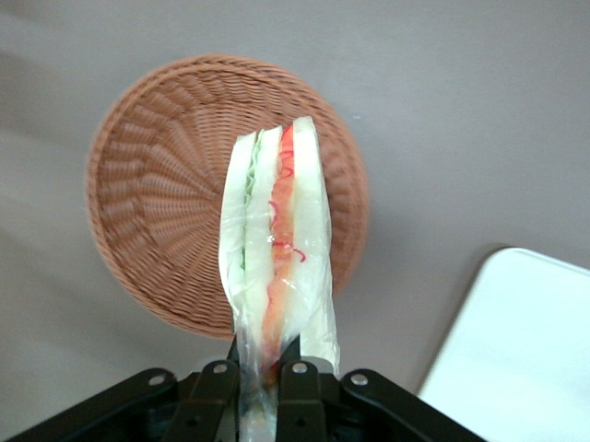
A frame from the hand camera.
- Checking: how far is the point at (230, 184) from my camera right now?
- 16 cm.
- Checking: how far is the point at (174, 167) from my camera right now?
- 40 cm.
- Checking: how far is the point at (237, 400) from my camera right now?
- 11 cm.
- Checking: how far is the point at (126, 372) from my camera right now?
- 49 cm.
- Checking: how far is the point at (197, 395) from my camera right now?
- 10 cm.
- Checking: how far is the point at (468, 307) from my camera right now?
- 42 cm.
